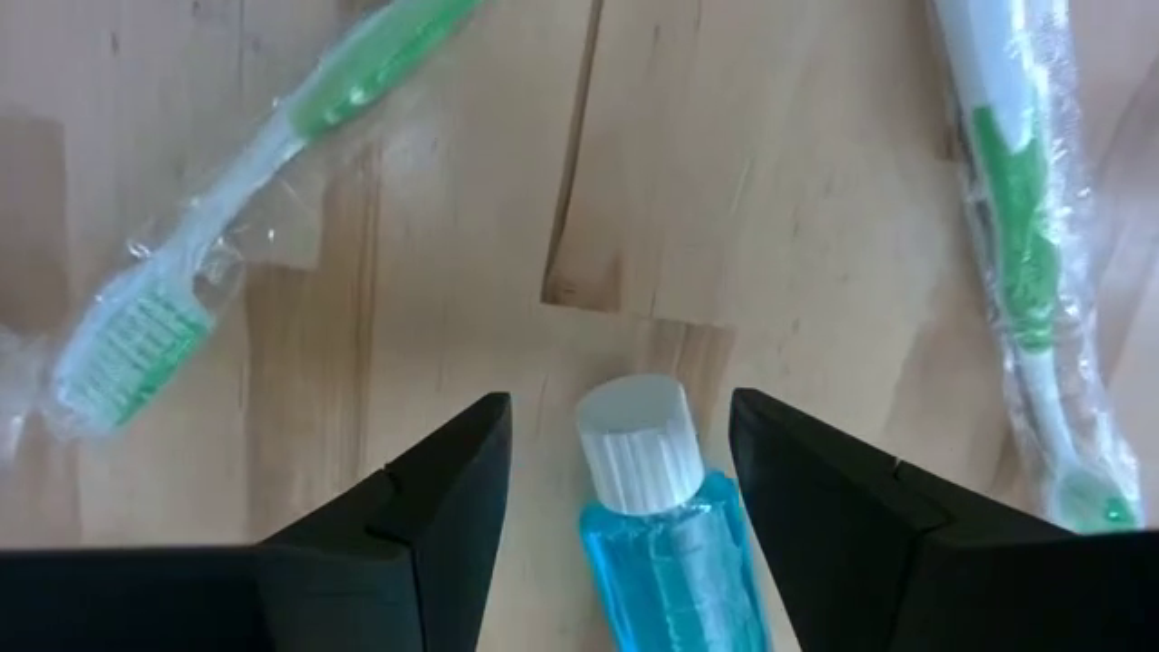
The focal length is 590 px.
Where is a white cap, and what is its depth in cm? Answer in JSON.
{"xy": [636, 441], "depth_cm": 11.9}
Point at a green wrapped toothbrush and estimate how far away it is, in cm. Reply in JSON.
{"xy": [218, 216], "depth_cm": 10.8}
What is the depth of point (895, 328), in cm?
13.6
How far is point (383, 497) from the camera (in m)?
0.067
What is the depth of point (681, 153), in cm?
11.8
